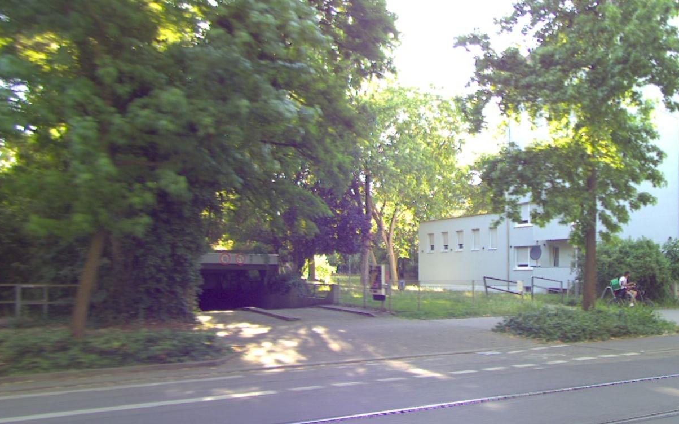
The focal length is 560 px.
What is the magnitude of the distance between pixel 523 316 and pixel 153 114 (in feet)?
32.7

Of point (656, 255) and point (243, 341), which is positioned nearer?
point (243, 341)

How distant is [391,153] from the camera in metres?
40.6

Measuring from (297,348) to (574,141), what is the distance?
28.8ft

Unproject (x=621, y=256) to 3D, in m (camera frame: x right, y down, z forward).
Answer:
(12.47, 1.85, 23.63)

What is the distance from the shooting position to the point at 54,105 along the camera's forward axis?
9.73m

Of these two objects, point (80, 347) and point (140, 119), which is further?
point (80, 347)

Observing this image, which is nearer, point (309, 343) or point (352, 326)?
point (309, 343)

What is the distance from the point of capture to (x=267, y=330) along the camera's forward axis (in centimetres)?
1410

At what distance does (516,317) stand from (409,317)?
402 cm

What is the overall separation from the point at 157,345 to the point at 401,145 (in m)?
31.2

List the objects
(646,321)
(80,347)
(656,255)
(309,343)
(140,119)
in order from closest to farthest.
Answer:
(140,119)
(80,347)
(309,343)
(646,321)
(656,255)

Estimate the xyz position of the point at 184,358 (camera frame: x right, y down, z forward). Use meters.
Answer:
(-2.72, 2.50, 9.86)

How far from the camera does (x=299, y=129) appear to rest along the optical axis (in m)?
10.6

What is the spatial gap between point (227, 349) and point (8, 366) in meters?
3.58

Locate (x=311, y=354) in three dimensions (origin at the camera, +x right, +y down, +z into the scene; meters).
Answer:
(-0.54, 2.70, 10.77)

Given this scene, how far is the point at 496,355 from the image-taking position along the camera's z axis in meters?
10.3

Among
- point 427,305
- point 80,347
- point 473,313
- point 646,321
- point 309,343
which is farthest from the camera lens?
point 427,305

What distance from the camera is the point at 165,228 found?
15.3 meters

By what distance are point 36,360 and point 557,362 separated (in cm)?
844

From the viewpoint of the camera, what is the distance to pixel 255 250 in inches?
1171

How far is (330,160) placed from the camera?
20121mm

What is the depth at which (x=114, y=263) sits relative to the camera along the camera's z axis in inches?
601
